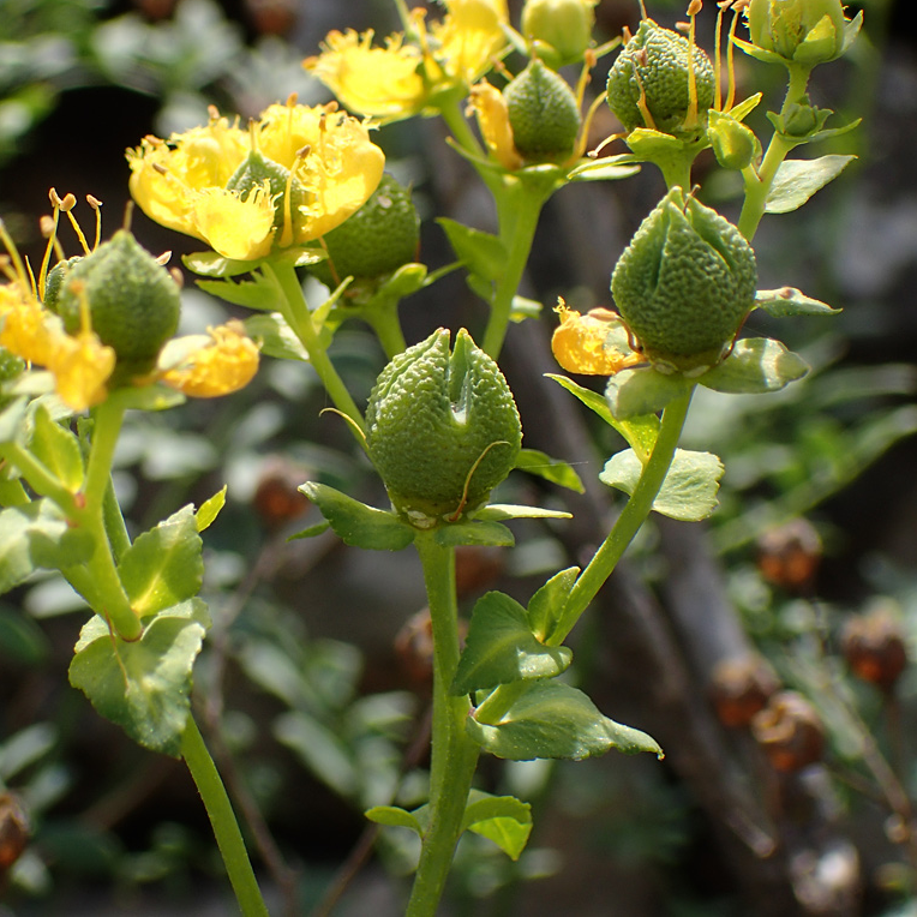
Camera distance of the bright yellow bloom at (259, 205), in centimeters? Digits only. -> 9.0
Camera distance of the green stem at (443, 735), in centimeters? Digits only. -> 9.1
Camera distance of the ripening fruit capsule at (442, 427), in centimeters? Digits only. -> 8.5
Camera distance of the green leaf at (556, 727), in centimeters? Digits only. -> 8.7
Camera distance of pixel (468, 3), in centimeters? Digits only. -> 10.4
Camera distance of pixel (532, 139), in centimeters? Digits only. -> 9.8
